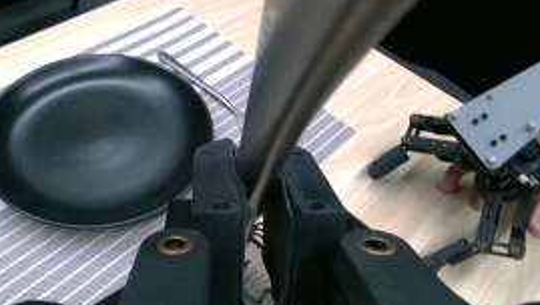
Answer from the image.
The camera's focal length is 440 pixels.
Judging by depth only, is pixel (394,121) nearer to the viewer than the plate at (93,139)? nope
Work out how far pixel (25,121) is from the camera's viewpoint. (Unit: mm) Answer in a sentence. Pixel (25,121) has a depth from the camera of 390 mm.
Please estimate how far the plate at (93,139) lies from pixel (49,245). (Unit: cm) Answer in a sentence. The direct distance between the plate at (93,139) and pixel (49,245) works out to 11.0 cm.
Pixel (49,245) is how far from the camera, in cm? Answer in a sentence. In this image, the depth of pixel (49,245) is roughly 33.4 cm.
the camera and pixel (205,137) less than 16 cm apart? nope
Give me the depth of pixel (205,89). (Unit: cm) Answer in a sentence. The estimated depth of pixel (205,89) from the camera is 47.6 cm.
